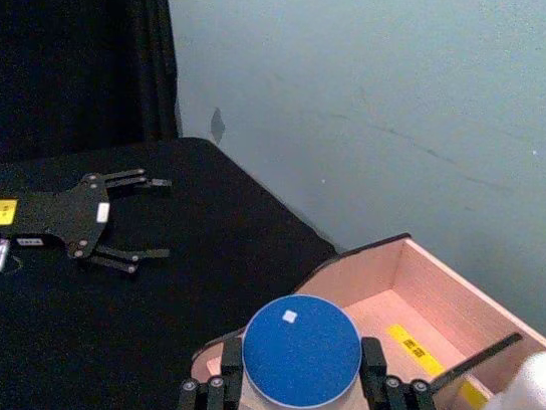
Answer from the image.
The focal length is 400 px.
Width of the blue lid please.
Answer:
The width across the blue lid works out to 0.045 m.
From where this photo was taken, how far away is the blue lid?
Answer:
As far as I can tell, the blue lid is 0.153 m from the camera.
